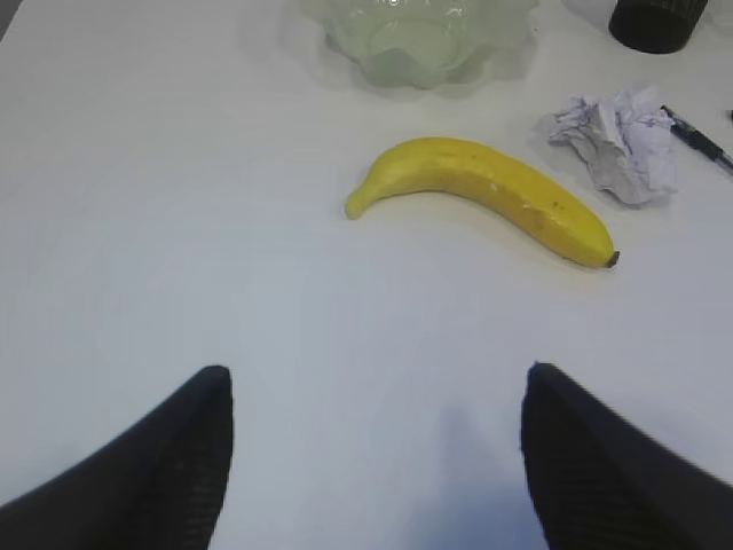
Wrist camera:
Prompt: Say which is more distant from the camera: the surface at [252, 63] or the surface at [205, 174].
Response: surface at [252, 63]

Prompt: Say which is more distant from the camera: the surface at [628, 162] or the surface at [245, 487].
Response: surface at [628, 162]

Prompt: How far is the surface at [244, 186] from me, looking through this camera in mm? Number only.
Response: 450

Prompt: what is distance of the surface at [632, 197] to the camera
In mm, please. Number only.
Response: 428

